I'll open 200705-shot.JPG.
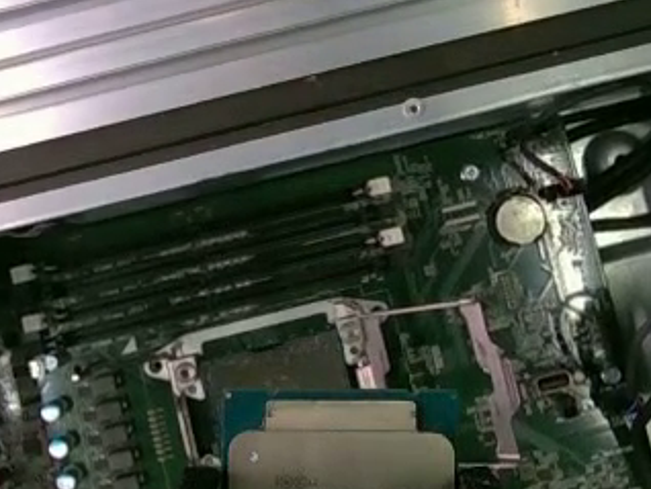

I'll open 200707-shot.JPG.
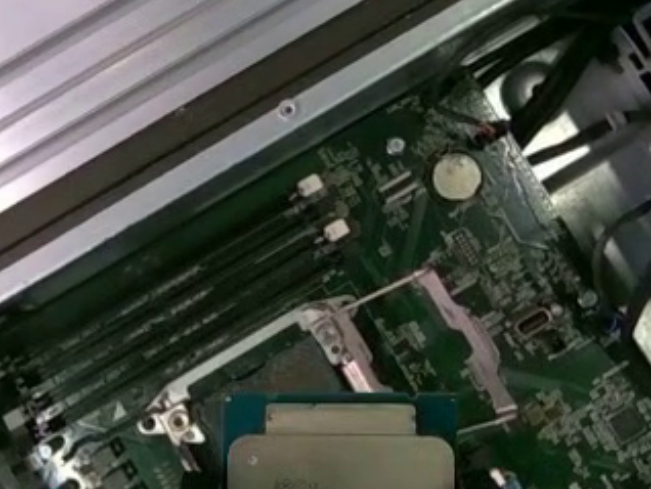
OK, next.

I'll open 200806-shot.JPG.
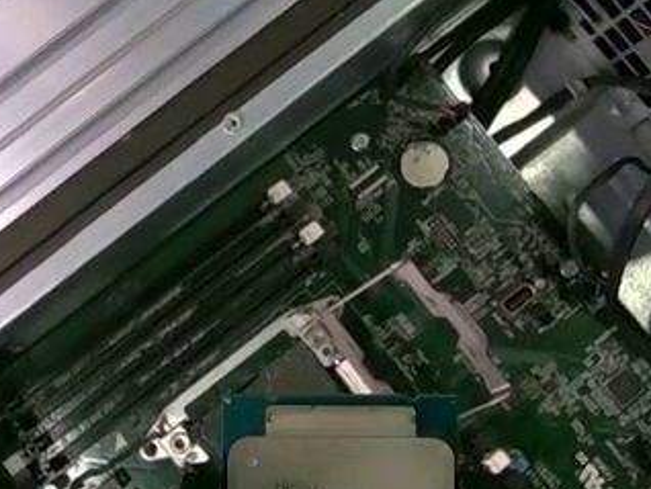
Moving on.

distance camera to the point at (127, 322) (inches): 13.2
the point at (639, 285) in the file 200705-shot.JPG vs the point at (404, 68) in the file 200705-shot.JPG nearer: point at (404, 68) in the file 200705-shot.JPG
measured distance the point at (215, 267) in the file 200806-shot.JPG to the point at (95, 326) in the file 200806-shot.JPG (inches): 2.2
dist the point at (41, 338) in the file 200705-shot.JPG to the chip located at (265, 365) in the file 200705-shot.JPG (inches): 3.6
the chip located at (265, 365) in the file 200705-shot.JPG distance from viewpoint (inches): 13.3
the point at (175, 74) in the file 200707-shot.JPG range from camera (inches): 14.0
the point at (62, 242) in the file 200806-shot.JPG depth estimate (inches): 7.4
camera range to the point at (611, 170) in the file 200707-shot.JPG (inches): 14.1
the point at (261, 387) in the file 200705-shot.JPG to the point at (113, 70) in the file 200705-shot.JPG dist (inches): 6.1
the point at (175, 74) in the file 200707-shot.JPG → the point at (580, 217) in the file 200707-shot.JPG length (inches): 7.4
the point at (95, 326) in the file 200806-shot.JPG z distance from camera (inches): 13.2
